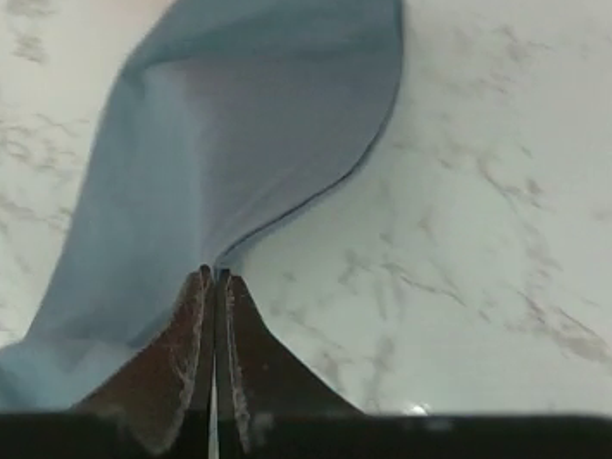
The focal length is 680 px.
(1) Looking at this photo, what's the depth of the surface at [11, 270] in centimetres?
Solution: 62.9 cm.
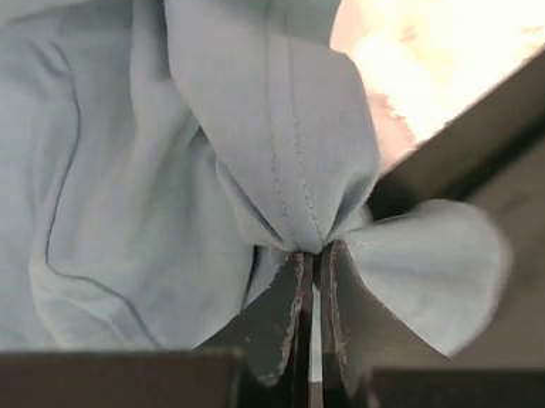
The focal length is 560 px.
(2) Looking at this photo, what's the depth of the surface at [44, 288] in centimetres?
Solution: 21.8 cm.
